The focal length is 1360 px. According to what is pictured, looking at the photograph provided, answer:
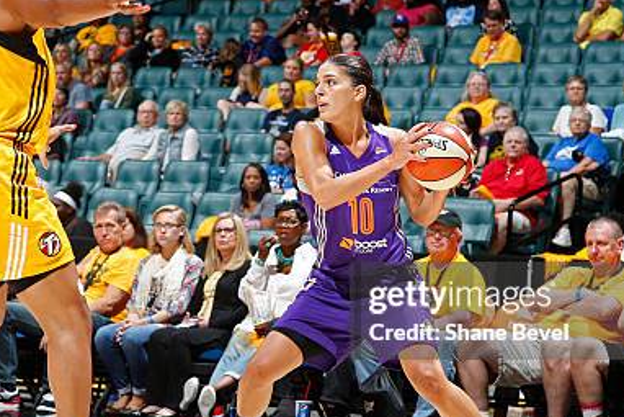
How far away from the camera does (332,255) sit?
5.05m

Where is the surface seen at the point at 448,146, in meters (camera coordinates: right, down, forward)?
(0.50, -0.23, 4.99)

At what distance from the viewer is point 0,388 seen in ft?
27.3

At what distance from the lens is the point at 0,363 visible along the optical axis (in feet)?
27.5

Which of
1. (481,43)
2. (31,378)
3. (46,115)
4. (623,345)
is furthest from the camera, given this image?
(481,43)

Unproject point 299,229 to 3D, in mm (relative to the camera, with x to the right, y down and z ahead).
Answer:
(-73, 126, 8074)

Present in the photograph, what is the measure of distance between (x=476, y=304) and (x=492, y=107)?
142 inches

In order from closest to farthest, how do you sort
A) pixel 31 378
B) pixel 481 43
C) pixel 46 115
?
pixel 46 115 → pixel 31 378 → pixel 481 43

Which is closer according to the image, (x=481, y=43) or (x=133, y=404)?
(x=133, y=404)

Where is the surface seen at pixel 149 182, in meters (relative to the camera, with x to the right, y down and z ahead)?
(-1.35, -0.22, 11.29)

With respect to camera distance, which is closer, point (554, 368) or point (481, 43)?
point (554, 368)

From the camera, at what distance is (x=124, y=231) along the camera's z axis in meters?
8.98

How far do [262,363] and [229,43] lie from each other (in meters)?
8.51

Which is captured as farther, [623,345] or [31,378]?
[31,378]

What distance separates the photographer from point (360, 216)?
503cm

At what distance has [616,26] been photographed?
38.7 feet

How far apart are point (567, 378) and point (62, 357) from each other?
11.8 ft

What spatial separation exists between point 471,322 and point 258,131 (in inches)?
185

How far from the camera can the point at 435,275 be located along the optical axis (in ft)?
24.8

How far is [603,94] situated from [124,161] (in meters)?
3.97

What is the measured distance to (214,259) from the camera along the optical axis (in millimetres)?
8563

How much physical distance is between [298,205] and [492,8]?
4353 millimetres

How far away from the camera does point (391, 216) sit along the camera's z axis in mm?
5078
